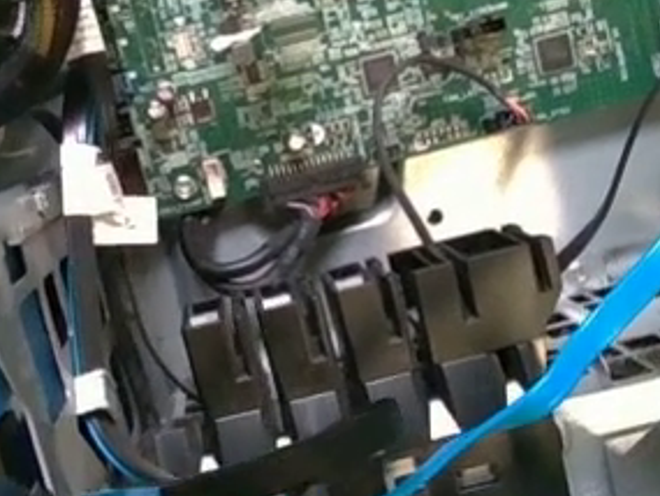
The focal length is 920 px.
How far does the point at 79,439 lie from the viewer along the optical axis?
226mm

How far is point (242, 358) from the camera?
24.5 cm

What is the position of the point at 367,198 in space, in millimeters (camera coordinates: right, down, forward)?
(13, -18, 333)

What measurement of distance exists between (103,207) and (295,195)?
0.08 meters

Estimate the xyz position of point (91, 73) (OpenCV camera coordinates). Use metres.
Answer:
(-0.067, -0.049, 0.249)

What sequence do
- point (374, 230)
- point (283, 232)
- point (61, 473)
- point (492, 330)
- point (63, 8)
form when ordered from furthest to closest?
point (374, 230), point (283, 232), point (492, 330), point (63, 8), point (61, 473)

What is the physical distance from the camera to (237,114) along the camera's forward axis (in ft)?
1.01

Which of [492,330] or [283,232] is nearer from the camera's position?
[492,330]

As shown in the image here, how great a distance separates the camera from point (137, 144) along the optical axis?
0.30m

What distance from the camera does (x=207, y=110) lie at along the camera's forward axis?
11.96 inches

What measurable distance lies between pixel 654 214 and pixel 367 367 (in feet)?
0.50

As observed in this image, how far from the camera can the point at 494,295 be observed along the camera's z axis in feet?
0.82

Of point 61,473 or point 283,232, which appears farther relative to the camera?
point 283,232

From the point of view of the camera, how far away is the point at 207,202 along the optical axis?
31.1 centimetres

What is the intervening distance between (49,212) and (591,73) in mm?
189

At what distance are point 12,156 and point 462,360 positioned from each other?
150mm

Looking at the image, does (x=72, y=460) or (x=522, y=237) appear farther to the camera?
(x=522, y=237)

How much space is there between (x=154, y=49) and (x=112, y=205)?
0.08 m

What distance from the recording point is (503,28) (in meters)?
0.30

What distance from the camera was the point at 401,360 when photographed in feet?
0.82

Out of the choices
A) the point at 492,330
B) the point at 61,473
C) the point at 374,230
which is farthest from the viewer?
the point at 374,230

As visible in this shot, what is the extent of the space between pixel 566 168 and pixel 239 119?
120 mm

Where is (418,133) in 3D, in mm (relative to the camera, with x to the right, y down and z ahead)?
(29, -39, 317)
